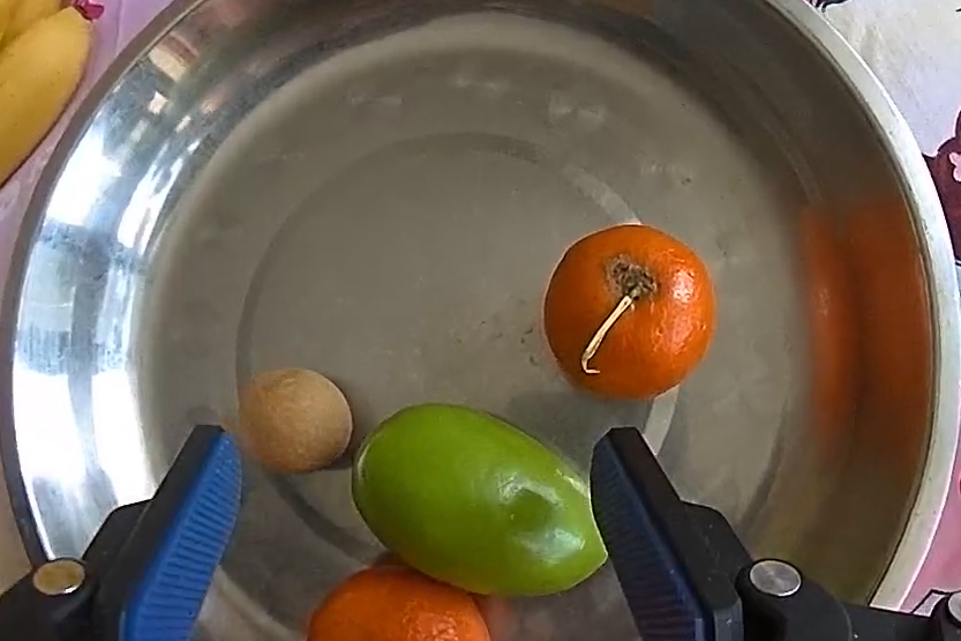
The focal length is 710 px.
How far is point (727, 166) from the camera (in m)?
0.166
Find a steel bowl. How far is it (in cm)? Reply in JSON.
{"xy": [28, 269], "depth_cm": 17.6}
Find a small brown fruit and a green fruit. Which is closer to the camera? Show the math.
Small brown fruit: at (295, 419), depth ≈ 15.7 cm
Green fruit: at (478, 506), depth ≈ 13.2 cm
Depths: 13.2 < 15.7
Answer: green fruit
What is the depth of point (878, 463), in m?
0.122
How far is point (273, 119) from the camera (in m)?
0.204
